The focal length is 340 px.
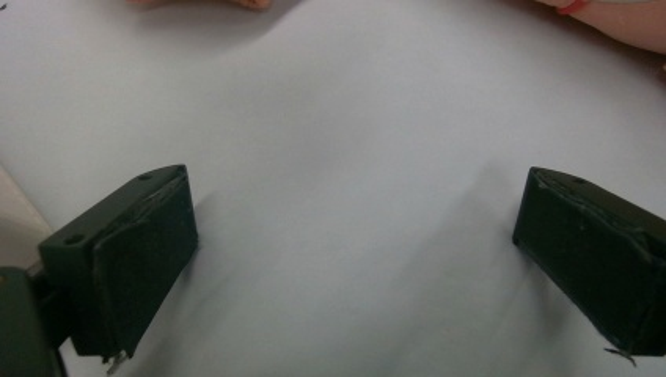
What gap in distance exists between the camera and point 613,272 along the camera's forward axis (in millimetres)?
61

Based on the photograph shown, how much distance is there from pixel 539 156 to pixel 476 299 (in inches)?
2.01

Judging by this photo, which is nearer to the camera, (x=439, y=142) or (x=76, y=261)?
(x=76, y=261)

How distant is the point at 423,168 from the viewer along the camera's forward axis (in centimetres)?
10.9

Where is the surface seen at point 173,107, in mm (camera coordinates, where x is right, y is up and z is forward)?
(-54, 28, 116)

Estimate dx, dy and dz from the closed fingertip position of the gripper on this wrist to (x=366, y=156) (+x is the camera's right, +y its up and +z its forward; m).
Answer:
(0.001, 0.012, -0.002)

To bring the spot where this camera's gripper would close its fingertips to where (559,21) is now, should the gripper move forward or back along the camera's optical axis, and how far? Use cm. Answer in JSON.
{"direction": "forward", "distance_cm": 2.8}

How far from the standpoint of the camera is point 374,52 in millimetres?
129

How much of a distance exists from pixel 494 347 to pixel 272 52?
11.9cm

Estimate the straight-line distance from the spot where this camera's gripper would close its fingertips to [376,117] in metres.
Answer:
0.027

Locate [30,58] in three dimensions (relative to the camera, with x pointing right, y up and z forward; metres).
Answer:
(-0.109, 0.047, 0.122)

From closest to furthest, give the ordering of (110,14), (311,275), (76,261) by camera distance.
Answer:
(76,261)
(311,275)
(110,14)

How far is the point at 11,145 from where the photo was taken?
0.108 metres

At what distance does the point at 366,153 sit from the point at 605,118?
8.7 centimetres

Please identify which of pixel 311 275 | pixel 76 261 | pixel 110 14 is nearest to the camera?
pixel 76 261

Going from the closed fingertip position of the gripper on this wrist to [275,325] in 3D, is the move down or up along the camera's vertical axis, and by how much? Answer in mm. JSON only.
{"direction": "down", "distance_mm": 34}

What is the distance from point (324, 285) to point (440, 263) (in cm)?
3.3

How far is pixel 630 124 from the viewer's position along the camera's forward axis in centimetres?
11.9

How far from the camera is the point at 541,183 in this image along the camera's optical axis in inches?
3.00

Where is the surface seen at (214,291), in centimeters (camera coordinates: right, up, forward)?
(-3.2, -2.8, 9.2)

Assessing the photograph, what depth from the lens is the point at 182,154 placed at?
0.108m

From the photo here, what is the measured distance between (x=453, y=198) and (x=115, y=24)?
140 millimetres

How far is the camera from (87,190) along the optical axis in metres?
0.097

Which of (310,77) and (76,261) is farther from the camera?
(310,77)

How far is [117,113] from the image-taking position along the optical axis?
0.114m

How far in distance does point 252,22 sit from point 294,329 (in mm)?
113
